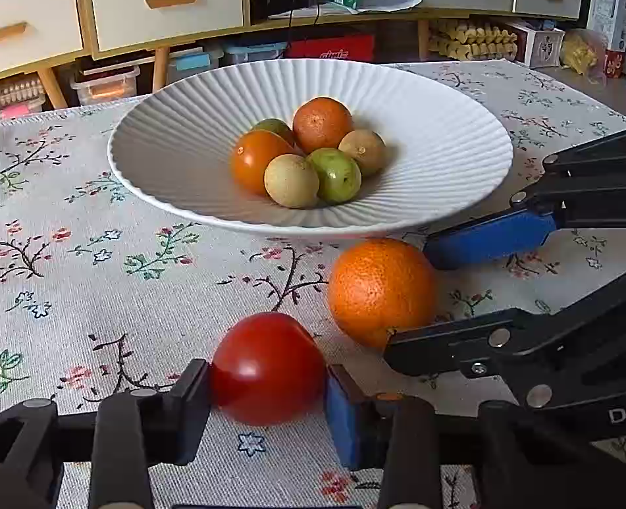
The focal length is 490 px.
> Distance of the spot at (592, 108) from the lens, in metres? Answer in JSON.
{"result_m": 0.441}
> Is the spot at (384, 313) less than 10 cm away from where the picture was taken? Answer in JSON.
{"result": false}
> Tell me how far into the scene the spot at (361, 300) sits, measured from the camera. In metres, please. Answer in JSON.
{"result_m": 0.166}
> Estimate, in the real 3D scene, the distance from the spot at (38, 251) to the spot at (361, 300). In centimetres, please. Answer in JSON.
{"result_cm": 16.3}
